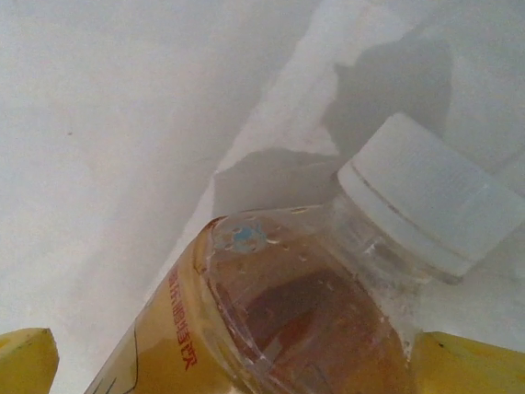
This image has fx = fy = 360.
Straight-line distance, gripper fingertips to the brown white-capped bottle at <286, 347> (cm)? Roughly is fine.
3
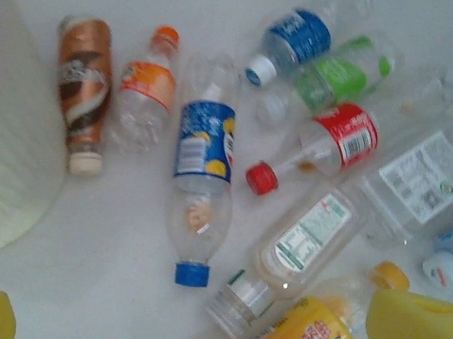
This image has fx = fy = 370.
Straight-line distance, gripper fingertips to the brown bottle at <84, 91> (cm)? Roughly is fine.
32
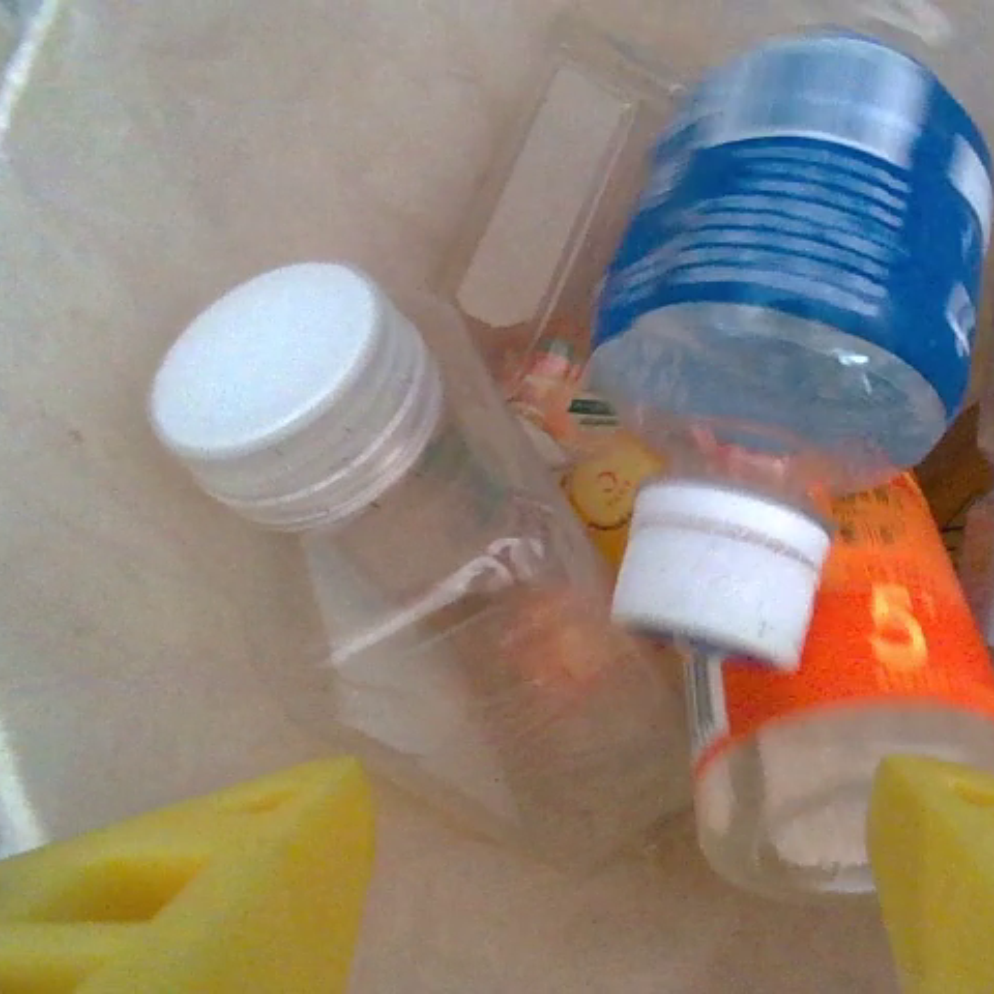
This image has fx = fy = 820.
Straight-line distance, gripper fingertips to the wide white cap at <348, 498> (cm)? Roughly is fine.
6
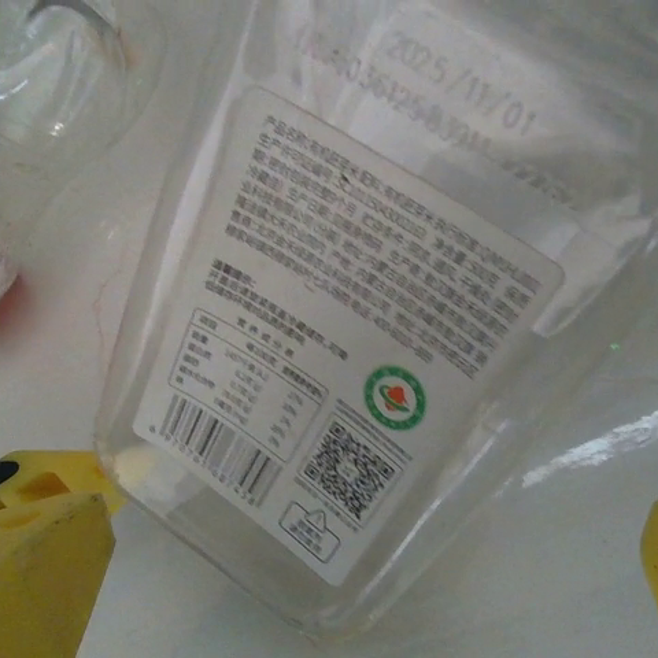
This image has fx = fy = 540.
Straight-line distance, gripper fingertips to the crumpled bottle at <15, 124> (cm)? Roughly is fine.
18
